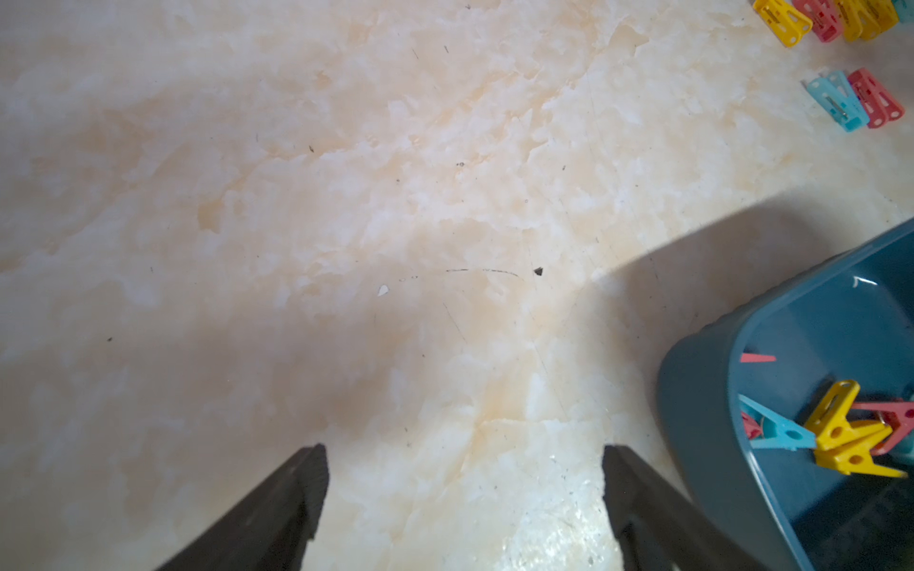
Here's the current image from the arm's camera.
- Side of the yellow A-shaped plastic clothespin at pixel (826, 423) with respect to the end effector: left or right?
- Right!
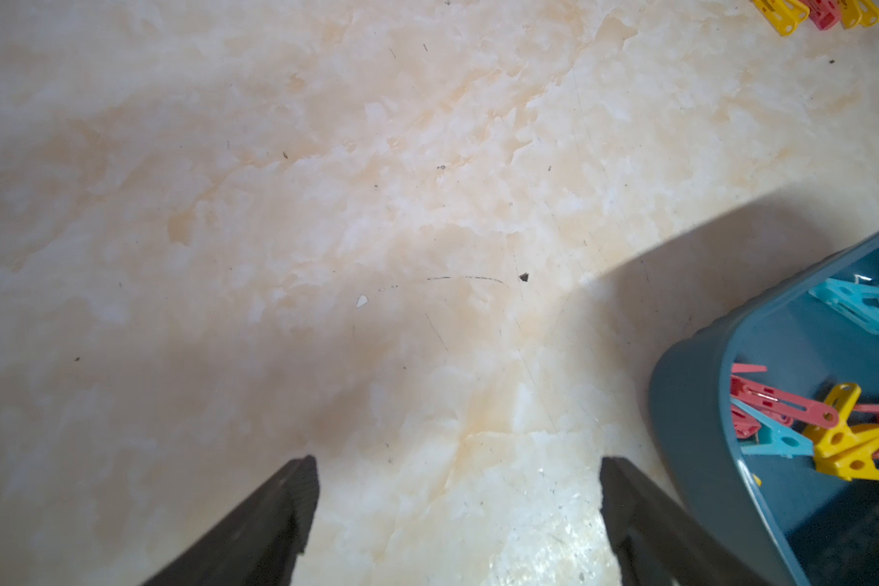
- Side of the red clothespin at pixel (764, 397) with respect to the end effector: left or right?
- Right!
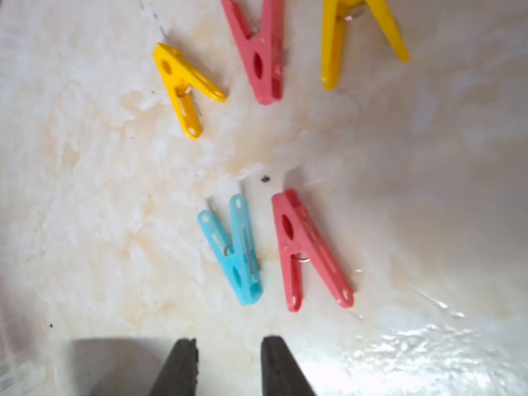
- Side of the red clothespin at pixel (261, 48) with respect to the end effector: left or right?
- Right!
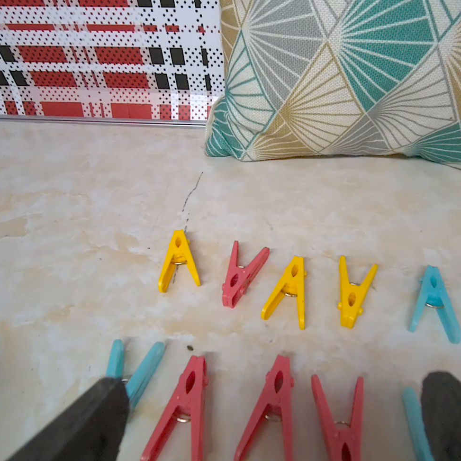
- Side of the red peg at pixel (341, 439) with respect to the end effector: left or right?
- Right!
